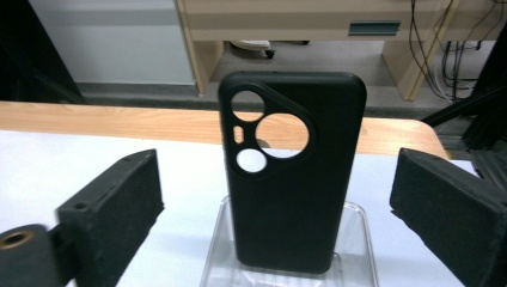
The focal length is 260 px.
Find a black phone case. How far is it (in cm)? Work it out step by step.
Position in the image: (287, 197)
Endpoints: (227, 171), (349, 173)
Apparent size = sqrt((349 - 227)^2 + (173 - 171)^2) = 122 px
Real size ≈ 7.3 cm
Distance = focal length * real size / apparent size = 260 * 7.3 / 122 = 15.6 cm
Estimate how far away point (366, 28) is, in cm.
118.5
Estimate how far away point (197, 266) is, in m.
0.229
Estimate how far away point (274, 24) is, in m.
1.240
